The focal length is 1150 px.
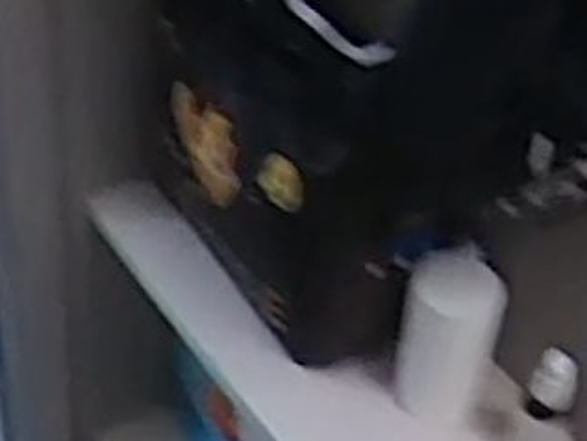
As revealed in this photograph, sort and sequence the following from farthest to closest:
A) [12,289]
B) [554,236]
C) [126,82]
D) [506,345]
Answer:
[12,289]
[126,82]
[506,345]
[554,236]

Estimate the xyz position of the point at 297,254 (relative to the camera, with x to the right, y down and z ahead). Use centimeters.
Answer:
(0.3, 2.7, 90.1)

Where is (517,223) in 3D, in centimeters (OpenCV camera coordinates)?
(15.6, 0.2, 81.8)

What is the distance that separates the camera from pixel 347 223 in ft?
2.825

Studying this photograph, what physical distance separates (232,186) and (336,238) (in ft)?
0.363

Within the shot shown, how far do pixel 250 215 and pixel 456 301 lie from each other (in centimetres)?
17.7

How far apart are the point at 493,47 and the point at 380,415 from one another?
13.65 inches

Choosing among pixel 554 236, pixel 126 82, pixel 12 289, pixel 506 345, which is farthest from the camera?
pixel 12 289

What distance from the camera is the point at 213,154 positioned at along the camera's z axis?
0.952m

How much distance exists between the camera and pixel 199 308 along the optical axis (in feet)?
3.241

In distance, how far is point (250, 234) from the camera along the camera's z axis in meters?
0.926

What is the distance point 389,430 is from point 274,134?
0.833ft

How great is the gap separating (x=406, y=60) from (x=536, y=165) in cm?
12.7

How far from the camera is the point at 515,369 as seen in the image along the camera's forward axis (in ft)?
3.026

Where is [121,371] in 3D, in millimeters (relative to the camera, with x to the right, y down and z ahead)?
(-193, 169, 1279)

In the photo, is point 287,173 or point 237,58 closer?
point 287,173

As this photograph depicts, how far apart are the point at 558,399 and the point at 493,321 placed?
75 millimetres

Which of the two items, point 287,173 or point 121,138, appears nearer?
point 287,173

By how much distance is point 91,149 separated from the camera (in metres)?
1.073

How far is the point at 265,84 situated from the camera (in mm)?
967

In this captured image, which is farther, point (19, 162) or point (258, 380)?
point (19, 162)

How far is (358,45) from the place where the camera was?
91.0 cm

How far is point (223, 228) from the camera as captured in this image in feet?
3.211
